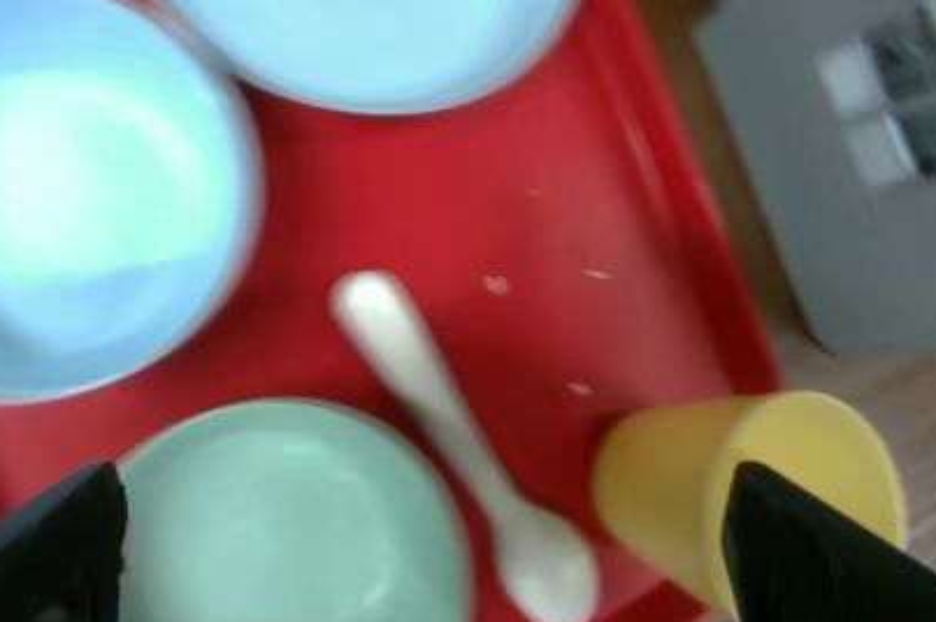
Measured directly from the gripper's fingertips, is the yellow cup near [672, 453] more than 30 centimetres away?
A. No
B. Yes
A.
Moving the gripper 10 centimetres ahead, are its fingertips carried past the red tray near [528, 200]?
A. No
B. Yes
A.
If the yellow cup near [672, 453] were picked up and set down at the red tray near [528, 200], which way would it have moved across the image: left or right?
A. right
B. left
B.
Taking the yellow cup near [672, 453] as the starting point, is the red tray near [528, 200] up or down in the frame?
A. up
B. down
A.
